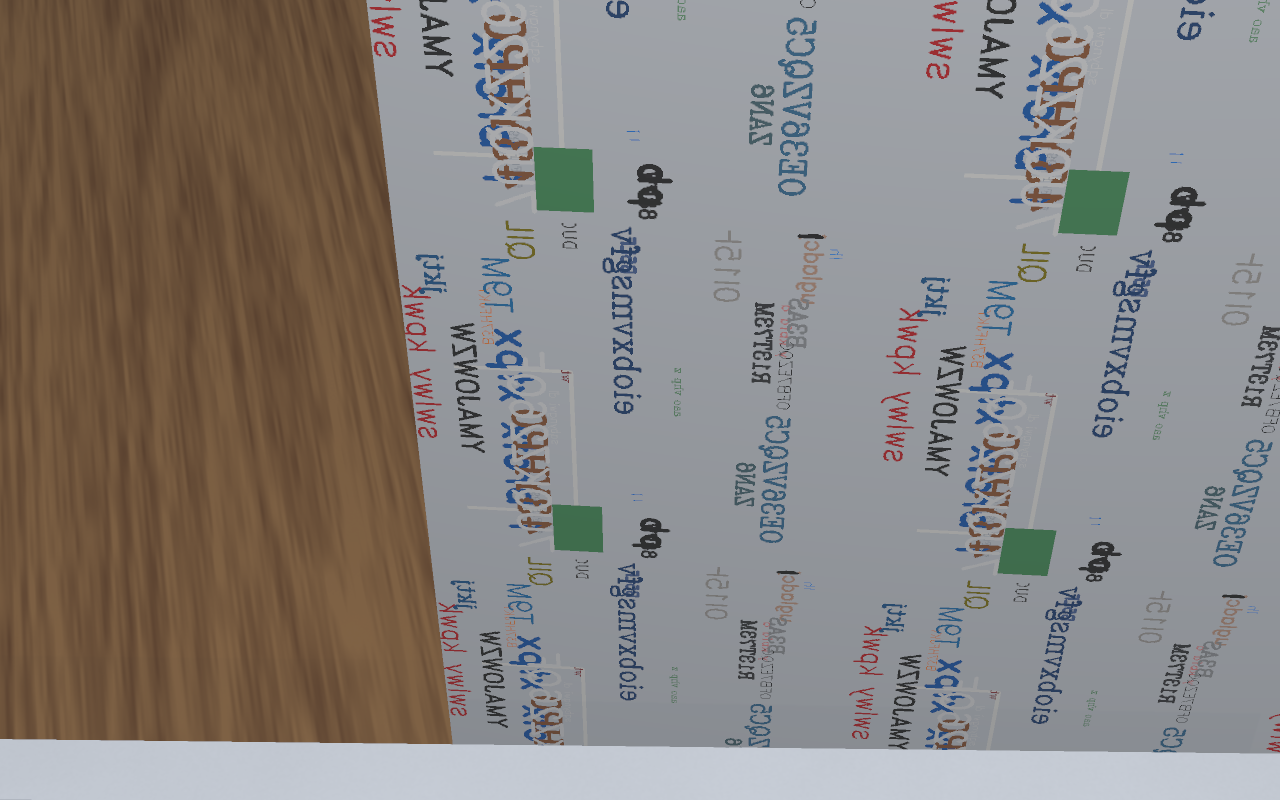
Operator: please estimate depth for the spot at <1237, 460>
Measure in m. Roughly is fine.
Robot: 0.38m
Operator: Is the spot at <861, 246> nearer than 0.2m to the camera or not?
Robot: no
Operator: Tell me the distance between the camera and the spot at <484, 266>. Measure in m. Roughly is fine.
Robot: 0.36m
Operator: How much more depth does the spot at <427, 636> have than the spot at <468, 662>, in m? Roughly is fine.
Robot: 0.15m
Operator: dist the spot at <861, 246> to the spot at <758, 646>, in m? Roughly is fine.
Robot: 0.11m
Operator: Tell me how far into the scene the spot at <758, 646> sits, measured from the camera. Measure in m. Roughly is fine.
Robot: 0.43m
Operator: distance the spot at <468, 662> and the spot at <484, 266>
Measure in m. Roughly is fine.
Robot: 0.11m
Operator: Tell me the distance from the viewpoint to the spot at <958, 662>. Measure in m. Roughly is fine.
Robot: 0.43m
